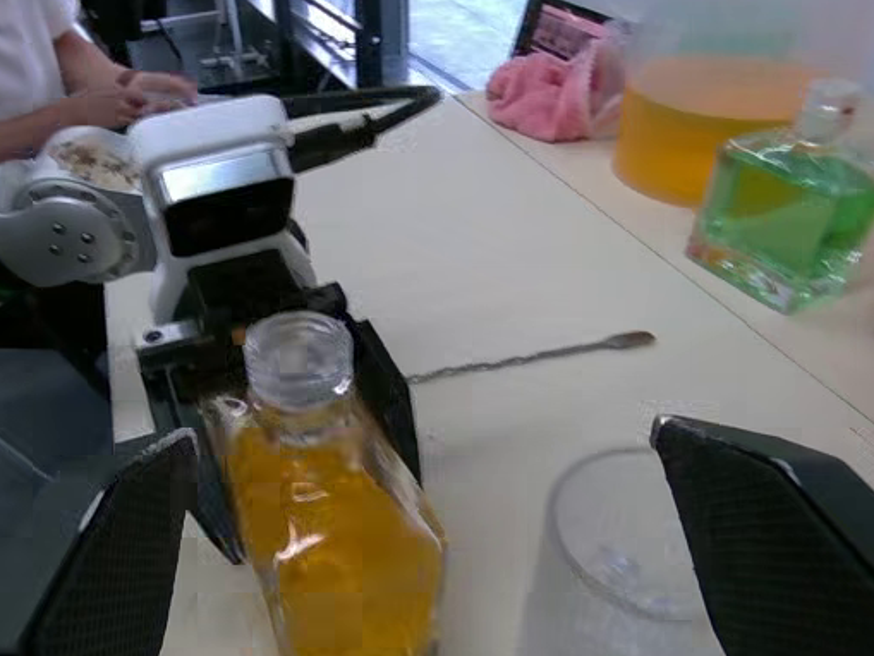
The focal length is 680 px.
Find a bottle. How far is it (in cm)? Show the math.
Pixel: (795, 201)
Edges: (719, 153), (873, 222)
Span in pixels = √((873 - 719)² + (222 - 153)²) = 169 px
Real span ≈ 10.0 cm
Depth = focal length × real span / span in pixels = 680 × 10.0 / 169 = 40.2 cm
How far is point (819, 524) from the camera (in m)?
0.068
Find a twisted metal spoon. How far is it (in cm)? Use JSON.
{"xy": [634, 339], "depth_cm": 42.4}
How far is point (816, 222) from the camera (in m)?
0.400
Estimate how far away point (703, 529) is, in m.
0.092
